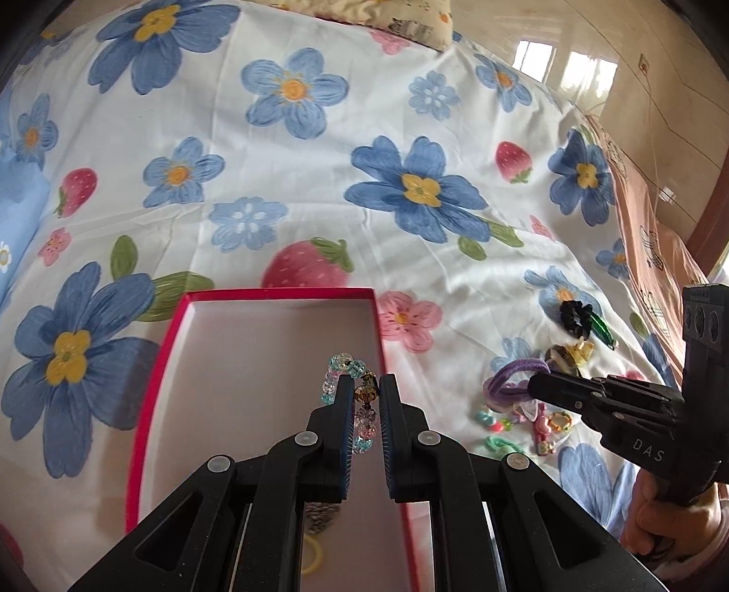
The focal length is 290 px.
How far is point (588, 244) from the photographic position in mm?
579

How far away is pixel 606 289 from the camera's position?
1.735 ft

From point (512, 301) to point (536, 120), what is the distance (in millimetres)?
528

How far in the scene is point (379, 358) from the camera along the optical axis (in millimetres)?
253

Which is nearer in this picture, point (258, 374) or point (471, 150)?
point (258, 374)

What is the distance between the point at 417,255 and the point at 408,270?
0.038 metres

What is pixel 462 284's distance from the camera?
1.177ft

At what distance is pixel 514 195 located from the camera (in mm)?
583

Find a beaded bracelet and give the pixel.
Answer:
(358, 397)

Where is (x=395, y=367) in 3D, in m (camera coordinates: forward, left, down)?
(0.270, -0.030, 0.069)

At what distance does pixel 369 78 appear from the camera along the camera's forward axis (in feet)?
1.322

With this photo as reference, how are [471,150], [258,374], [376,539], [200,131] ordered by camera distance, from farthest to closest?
[471,150] > [200,131] > [258,374] > [376,539]

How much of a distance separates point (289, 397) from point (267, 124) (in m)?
0.408

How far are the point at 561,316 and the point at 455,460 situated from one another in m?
0.386

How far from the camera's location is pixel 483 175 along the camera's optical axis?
0.567 meters

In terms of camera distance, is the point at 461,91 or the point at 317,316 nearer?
the point at 317,316

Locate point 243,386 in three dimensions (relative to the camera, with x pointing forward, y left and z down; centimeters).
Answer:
(23.5, 11.0, 8.1)

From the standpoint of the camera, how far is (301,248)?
365 millimetres
